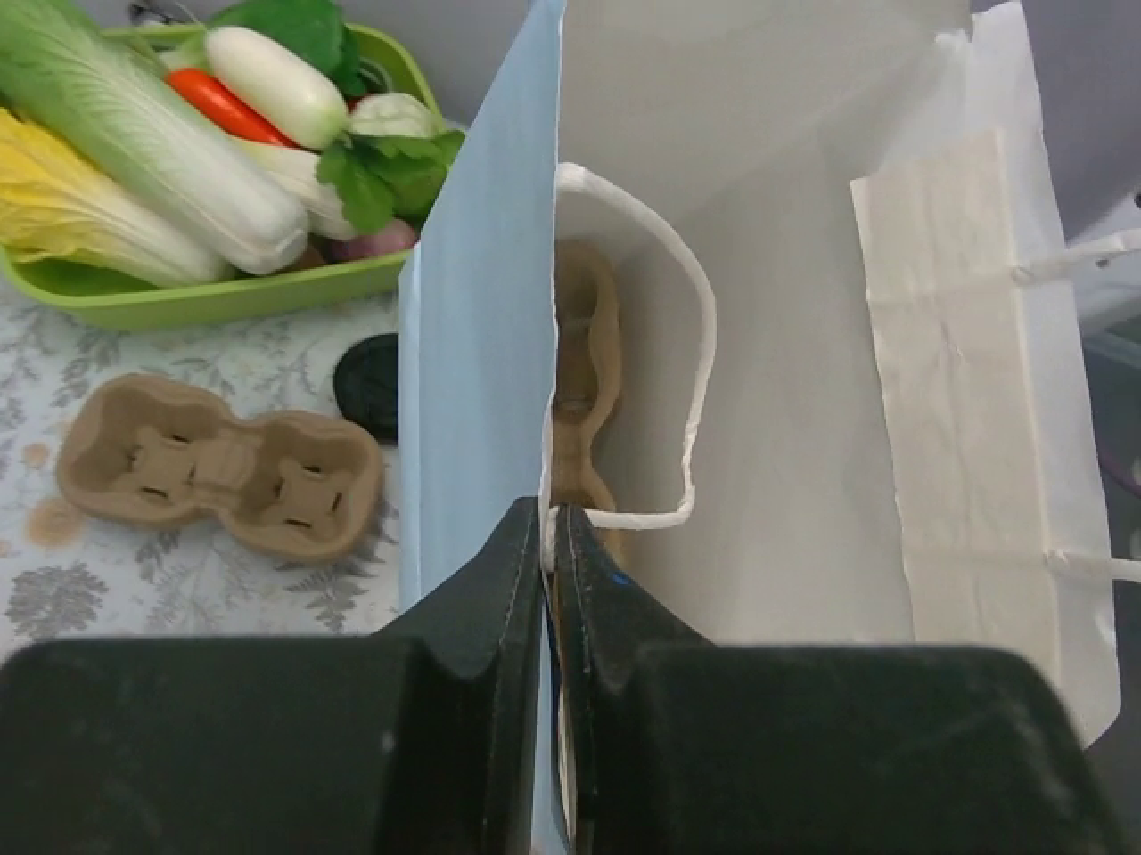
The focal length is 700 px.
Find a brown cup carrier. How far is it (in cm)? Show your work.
Location: (155, 455)
Opposite edges: (70, 433), (374, 503)
Apparent size = sqrt((374 - 70)^2 + (503 - 433)^2) = 312 px
Real size ≈ 21.5 cm
Distance = focal length * real size / apparent size = 700 * 21.5 / 312 = 48.2 cm
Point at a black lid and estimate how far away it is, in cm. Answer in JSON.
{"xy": [366, 373], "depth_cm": 58.7}
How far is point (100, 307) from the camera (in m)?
0.508
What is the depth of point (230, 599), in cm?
51.8
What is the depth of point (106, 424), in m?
0.494
